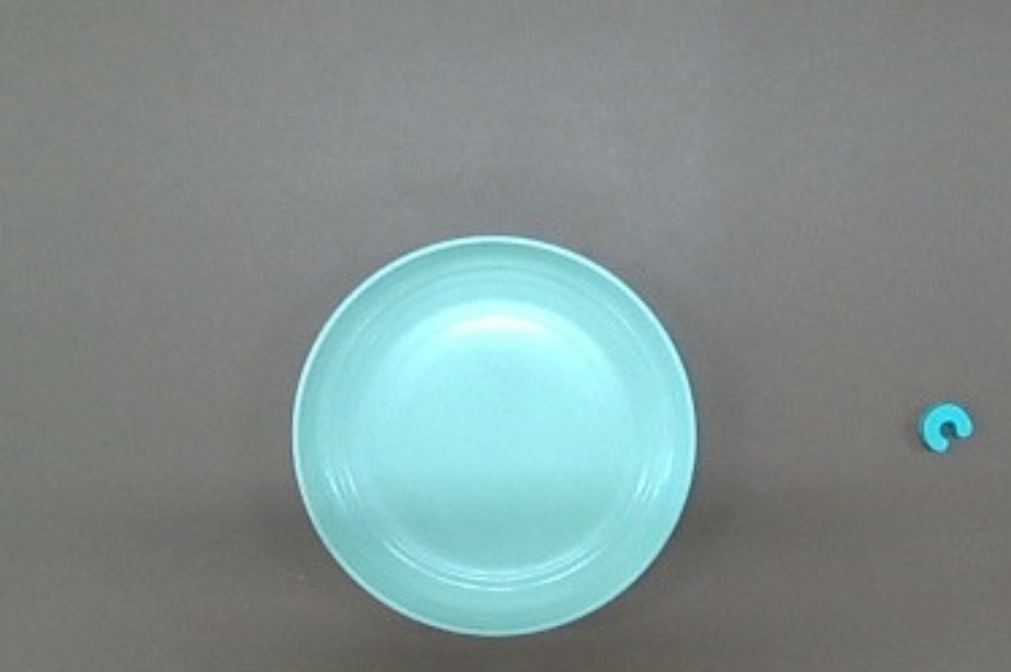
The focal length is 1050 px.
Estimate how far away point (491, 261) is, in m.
0.51
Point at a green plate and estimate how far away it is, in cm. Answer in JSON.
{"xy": [494, 415], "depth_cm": 53.4}
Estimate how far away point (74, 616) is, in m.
0.55
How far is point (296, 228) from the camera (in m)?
0.53
